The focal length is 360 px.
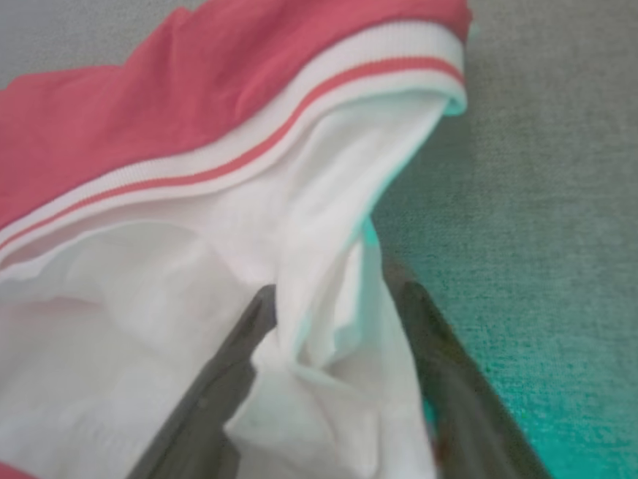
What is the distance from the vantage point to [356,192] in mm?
81

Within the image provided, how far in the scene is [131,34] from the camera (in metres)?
0.185

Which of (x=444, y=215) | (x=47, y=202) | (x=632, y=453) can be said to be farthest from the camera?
(x=47, y=202)

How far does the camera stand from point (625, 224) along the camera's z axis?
0.300 ft

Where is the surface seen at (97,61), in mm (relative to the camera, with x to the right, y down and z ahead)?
(-107, -86, 182)

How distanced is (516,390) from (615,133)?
0.081 meters

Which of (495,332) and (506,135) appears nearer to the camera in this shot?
(495,332)

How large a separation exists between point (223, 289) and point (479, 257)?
0.241 ft

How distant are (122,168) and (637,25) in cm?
18.0

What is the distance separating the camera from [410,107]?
0.270 feet

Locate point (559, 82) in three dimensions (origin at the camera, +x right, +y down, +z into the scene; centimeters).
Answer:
(7.7, -5.1, 11.4)

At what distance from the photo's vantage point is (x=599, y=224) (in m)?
0.093

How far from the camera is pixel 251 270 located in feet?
0.349

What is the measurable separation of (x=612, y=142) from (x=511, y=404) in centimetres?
8.1

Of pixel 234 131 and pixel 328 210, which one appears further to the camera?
pixel 234 131

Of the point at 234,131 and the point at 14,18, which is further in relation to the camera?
the point at 14,18

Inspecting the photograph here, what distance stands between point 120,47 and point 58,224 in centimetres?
10.7

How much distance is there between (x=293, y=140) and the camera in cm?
10.0

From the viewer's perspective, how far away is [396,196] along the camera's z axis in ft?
0.365

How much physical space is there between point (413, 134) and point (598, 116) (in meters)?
0.068

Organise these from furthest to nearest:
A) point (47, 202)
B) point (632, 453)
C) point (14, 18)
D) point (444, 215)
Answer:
point (14, 18) > point (47, 202) > point (444, 215) > point (632, 453)

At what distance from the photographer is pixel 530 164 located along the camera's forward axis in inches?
4.13

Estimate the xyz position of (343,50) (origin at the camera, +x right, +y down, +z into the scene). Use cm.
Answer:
(0.6, -4.6, 9.0)
